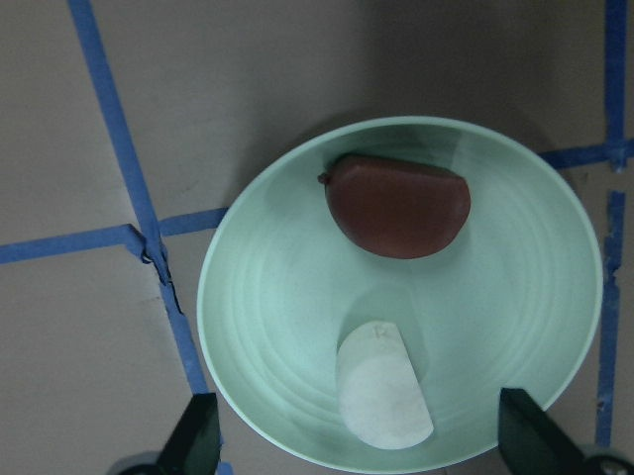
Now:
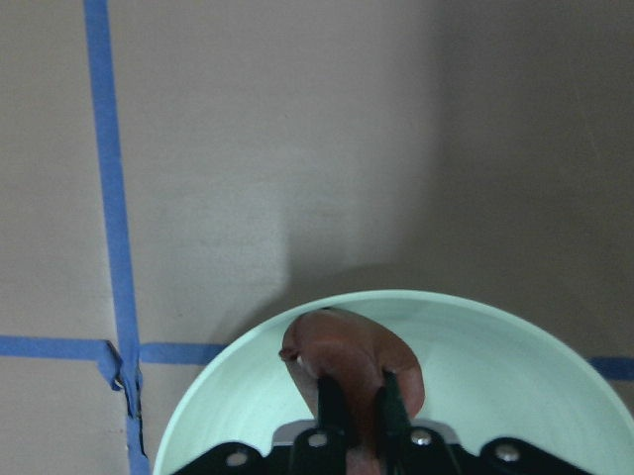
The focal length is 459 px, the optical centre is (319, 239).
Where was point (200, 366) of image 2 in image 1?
[215, 228]
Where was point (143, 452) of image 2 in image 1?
[180, 311]
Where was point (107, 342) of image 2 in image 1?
[129, 225]
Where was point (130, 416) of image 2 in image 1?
[162, 283]
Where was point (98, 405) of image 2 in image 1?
[134, 281]
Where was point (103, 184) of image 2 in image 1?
[95, 85]
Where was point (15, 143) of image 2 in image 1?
[5, 61]
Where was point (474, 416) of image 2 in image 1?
hidden
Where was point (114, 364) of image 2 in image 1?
[139, 242]
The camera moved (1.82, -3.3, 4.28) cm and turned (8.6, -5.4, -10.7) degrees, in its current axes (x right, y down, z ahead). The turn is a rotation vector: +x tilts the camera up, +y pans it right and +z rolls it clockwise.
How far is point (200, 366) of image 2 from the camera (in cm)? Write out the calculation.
Same point in image 1: (215, 228)
Lens distortion: small
Corrected for the turn = (215, 228) rotated by (-8.6, 5.4, 10.7) degrees = (257, 281)
Shift in y = 281 - 366 = -85 px
Pixels from centre = 281 - 239 = 42 px
Depth = (focal length * move down - pixels from centre * move ahead) / shift = (459 * (-3.3) - 42 * 4.28) / (-85) = (-1514.7 - 179.76) / (-85) = -1694.46 / (-85) = 19.9 cm
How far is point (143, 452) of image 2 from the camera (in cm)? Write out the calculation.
Same point in image 1: (180, 311)
Lens distortion: small
Corrected for the turn = (180, 311) rotated by (-8.6, 5.4, 10.7) degrees = (205, 357)
Shift in y = 357 - 452 = -95 px
Pixels from centre = 357 - 239 = 118 px
Depth = (focal length * move down - pixels from centre * move ahead) / shift = (459 * (-3.3) - 118 * 4.28) / (-95) = (-1514.7 - 505.04) / (-95) = -2019.74 / (-95) = 21.3 cm
